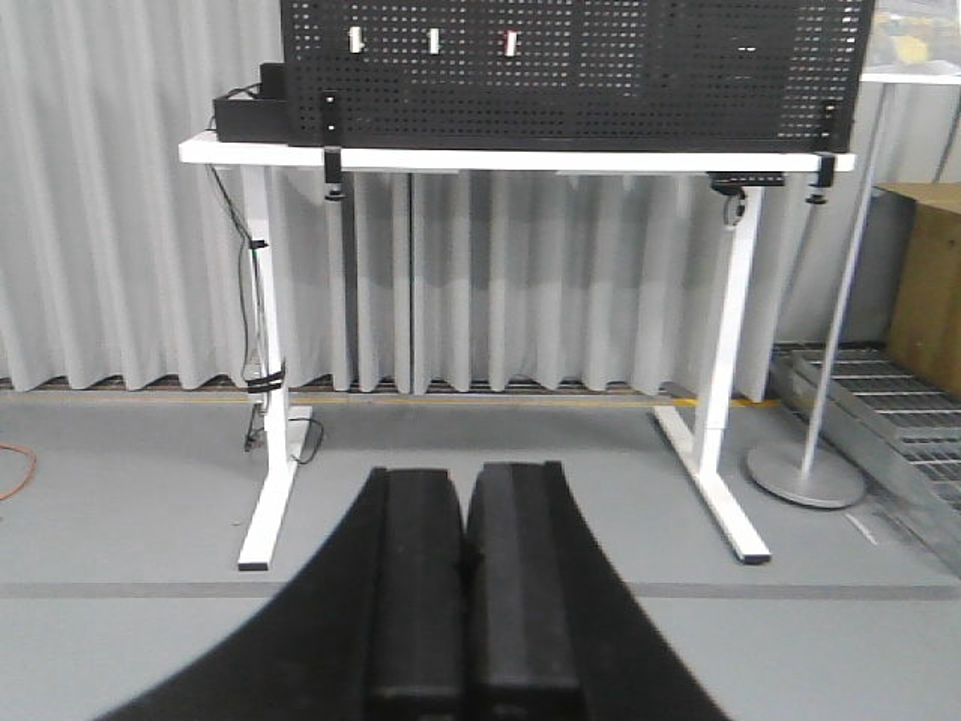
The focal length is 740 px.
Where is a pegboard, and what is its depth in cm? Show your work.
Location: (682, 75)
Edge pixels: (287, 75), (858, 75)
Span in the image = 858 - 287 = 571 px
True span ≈ 97.4 cm
Depth = focal length × true span / span in the image = 740 × 97.4 / 571 = 126.2 cm
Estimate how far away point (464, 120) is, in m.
1.277
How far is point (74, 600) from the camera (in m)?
1.414
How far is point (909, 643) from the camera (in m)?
1.364
